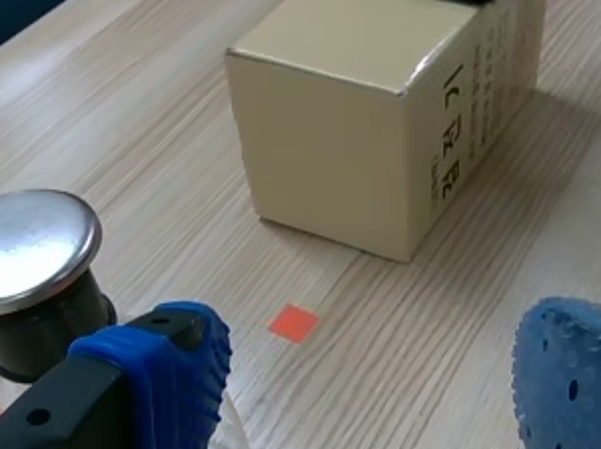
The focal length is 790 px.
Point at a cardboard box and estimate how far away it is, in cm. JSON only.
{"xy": [372, 92], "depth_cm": 34.0}
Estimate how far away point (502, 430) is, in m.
0.331
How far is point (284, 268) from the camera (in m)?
0.417
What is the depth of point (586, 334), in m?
0.119
